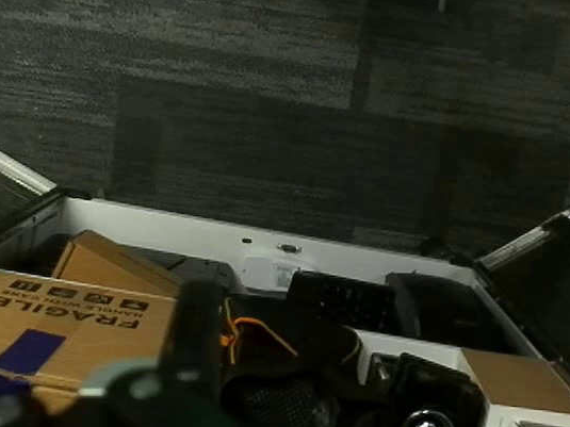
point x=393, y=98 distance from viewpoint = 120 cm
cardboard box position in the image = x=20, y=328
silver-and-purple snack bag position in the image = Not in this picture
